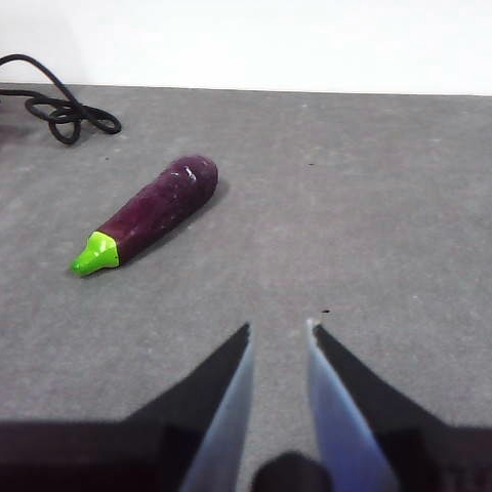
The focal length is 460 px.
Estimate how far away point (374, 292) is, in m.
0.33
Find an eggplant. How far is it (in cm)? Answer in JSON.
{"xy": [182, 189], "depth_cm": 38.5}
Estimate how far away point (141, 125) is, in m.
0.59
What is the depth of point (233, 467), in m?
0.07
